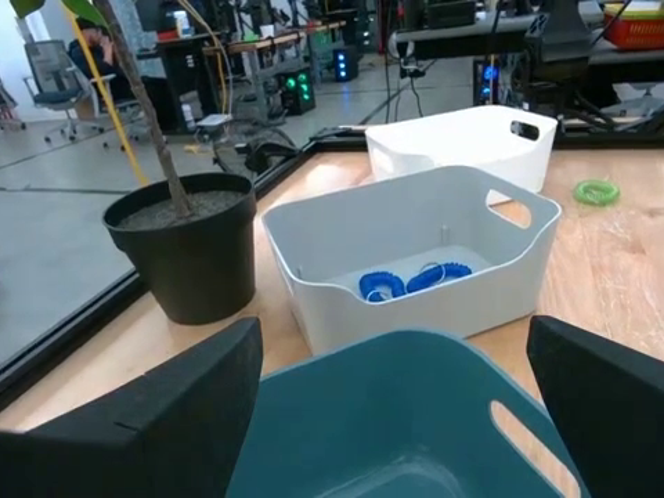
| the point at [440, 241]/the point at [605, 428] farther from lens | the point at [440, 241] |
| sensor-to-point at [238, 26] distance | 435 cm |
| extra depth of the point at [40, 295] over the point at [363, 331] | 178 cm |
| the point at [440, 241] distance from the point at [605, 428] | 36 cm |
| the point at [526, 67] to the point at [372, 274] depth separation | 23 cm |
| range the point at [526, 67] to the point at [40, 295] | 219 cm |
